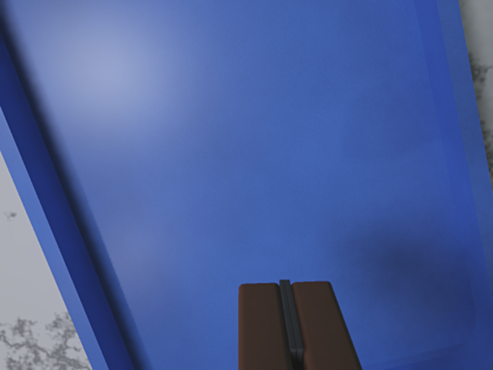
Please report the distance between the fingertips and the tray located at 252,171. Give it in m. My estimate: 0.092m.
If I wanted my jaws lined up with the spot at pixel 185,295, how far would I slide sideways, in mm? Just about 41mm left.
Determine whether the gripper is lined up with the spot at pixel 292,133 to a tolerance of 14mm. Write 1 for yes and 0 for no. 0
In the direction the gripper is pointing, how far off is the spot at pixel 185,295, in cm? 8.4cm or so.
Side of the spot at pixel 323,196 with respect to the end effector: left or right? Looks like right.
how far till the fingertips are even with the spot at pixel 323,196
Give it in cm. 8.7cm in the pointing direction.
